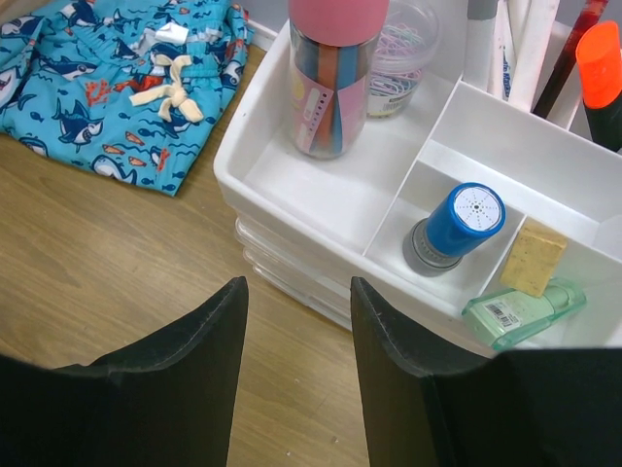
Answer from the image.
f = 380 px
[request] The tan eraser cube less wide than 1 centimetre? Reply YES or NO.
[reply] NO
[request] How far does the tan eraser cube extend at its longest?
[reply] ~3.5 centimetres
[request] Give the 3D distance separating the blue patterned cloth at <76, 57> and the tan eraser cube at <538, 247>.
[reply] ~57.0 centimetres
